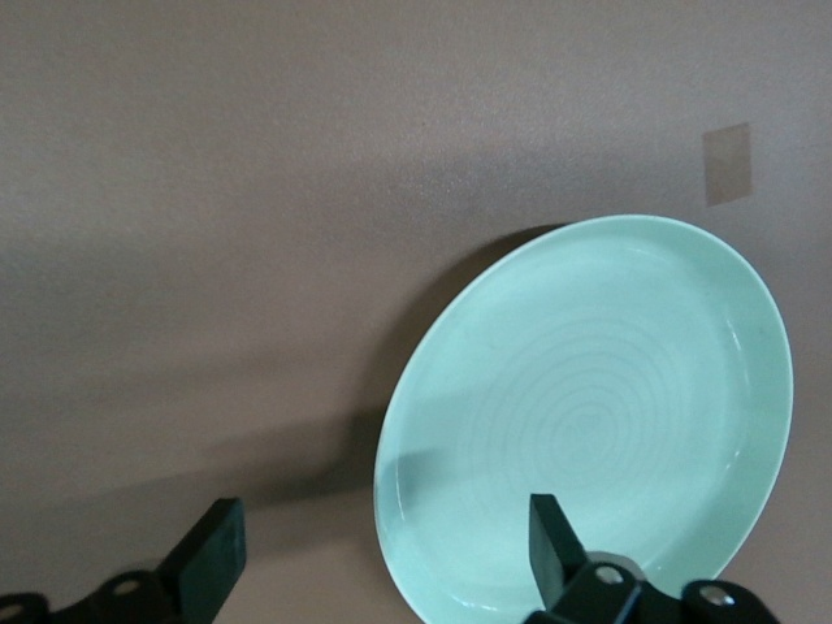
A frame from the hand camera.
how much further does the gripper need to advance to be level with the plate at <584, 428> 43 mm or so.
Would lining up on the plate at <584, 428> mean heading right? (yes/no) Yes
